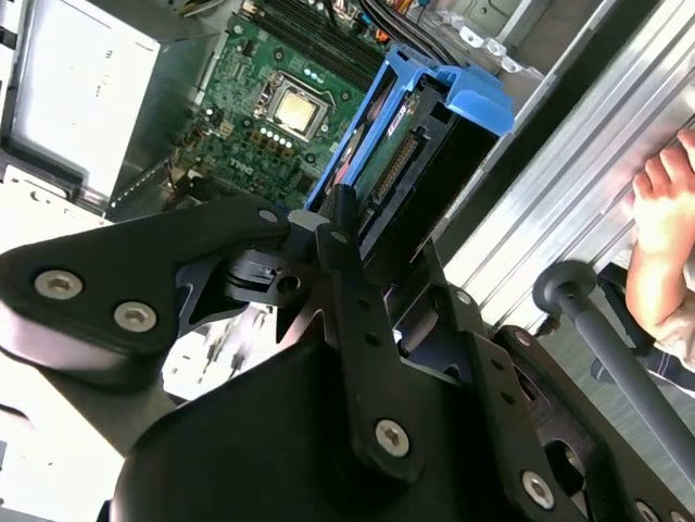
<question>What is the depth value of the surface at (365, 476)? Measure in cm. Leave out the unit.</question>
<answer>6.1</answer>
<question>Estimate how far from the lens the surface at (674, 323) is. Measure in cm. Leave out the unit.</question>
<answer>59.4</answer>
<question>Give me the range from the camera to the surface at (270, 103). Measure in cm. Leave out the unit.</question>
<answer>43.5</answer>
<question>Find the depth of the surface at (305, 264). Measure in cm. Leave out the unit.</question>
<answer>11.1</answer>
<question>What's the z-distance of the surface at (657, 225) from the camera? Measure in cm. Leave out the unit.</question>
<answer>47.9</answer>
<question>Tell me the distance from the viewpoint to the surface at (52, 353). Measure in cm. Leave out the unit.</question>
<answer>6.2</answer>
<question>The surface at (156, 505) — depth? Measure in cm. Leave out the unit.</question>
<answer>5.1</answer>
<question>Measure how far the surface at (156, 505) and the surface at (365, 476) are from each other. Measure in cm. Leave out the unit.</question>
<answer>2.7</answer>
